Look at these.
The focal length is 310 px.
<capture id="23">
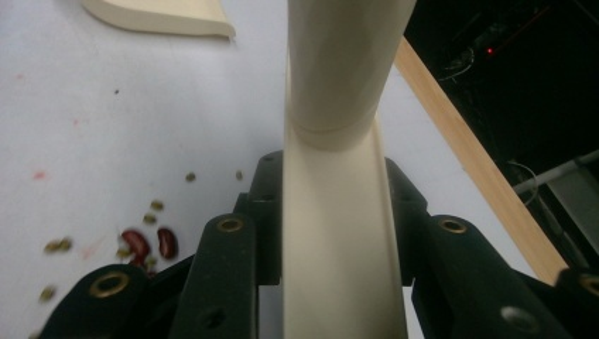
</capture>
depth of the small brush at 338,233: 7.7 centimetres.
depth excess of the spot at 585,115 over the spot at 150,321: 113.3 centimetres.
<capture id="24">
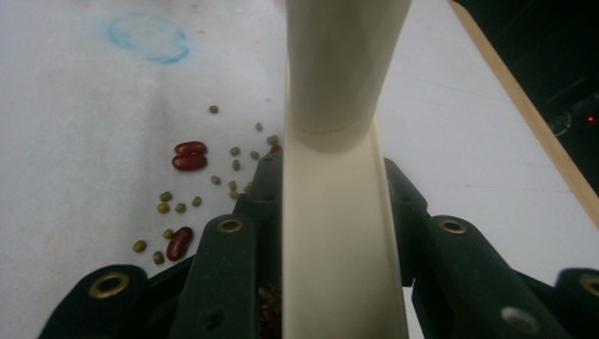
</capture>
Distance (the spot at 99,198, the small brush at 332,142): 11.1 centimetres.
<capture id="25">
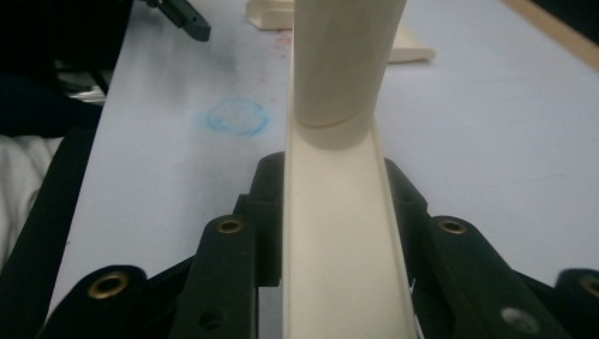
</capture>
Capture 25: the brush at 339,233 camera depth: 7.6 centimetres.
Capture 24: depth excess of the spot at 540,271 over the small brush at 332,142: 13.3 centimetres.
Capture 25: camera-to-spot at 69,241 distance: 17.5 centimetres.
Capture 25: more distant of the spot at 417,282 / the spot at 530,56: The spot at 530,56.
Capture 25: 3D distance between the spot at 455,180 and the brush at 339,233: 18.0 centimetres.
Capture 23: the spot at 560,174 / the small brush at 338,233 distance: 156.7 centimetres.
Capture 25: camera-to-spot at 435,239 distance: 6.8 centimetres.
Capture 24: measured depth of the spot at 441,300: 6.2 centimetres.
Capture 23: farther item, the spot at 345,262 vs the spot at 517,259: The spot at 517,259.
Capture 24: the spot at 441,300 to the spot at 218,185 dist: 12.3 centimetres.
